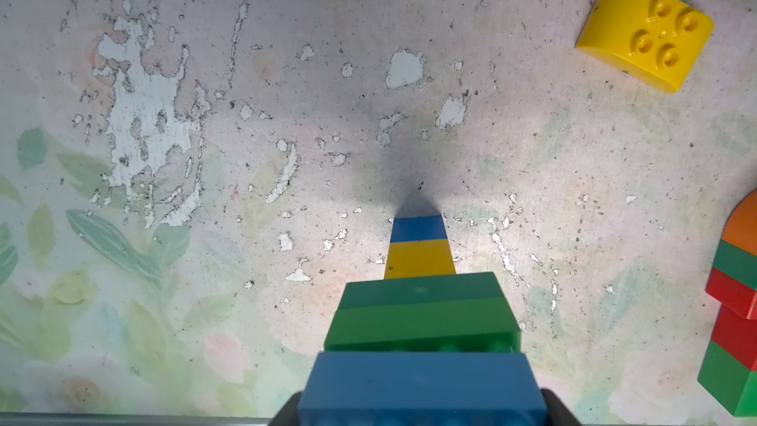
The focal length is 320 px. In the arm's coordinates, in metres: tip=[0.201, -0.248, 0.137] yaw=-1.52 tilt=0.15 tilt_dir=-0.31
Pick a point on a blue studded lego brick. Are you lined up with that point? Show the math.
Blue studded lego brick: at (424, 227)
Going straight down, the gripper lands at: (422, 395)
Offset right in the image ≈ 0.006 m
Offset up in the image ≈ 0.007 m
Image right, in the arm's axes = (cos(yaw), sin(yaw)) = (cos(-1.52), sin(-1.52)) = (0.051, -0.999)
Image up, in the arm's axes = (-sin(yaw), cos(yaw)) = (0.999, 0.051)
Move = offset right * image right + offset up * image up = 0.006 * (0.051, -0.999) + 0.007 * (0.999, 0.051) = (0.007, -0.006) m
Goal = tip + move = (0.201, -0.248) + (0.007, -0.006) = (0.208, -0.254) m
Distance to move = sqrt(0.007^2 + (-0.006)^2) = 0.009 m
Lined up (within 0.02 m)? 0.009 < 0.02, so yes
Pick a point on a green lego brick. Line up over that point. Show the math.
Green lego brick: at (749, 392)
Going straight down, the gripper lands at: (422, 395)
Offset right in the image ≈ 0.228 m
Offset up in the image ≈ -0.103 m
Image right, in the arm's axes = (cos(yaw), sin(yaw)) = (cos(-1.52), sin(-1.52)) = (0.051, -0.999)
Image up, in the arm's axes = (-sin(yaw), cos(yaw)) = (0.999, 0.051)
Move = offset right * image right + offset up * image up = 0.228 * (0.051, -0.999) + (-0.103) * (0.999, 0.051) = (-0.091, -0.233) m
Goal = tip + move = (0.201, -0.248) + (-0.091, -0.233) = (0.110, -0.481) m
Distance to move = sqrt((-0.091)^2 + (-0.233)^2) = 0.250 m
Lined up to begin with (within 0.02 m)? 0.250 >= 0.02, so no
